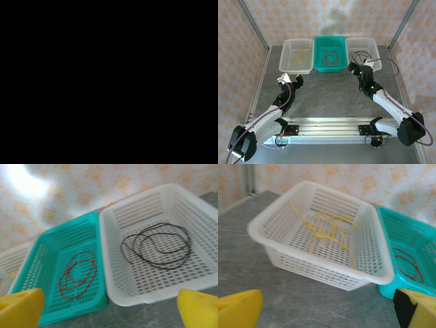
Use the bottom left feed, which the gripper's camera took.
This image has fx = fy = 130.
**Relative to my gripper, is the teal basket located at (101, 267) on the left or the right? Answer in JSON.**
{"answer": "left"}

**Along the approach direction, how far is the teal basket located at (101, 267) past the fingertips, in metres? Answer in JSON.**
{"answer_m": 0.173}

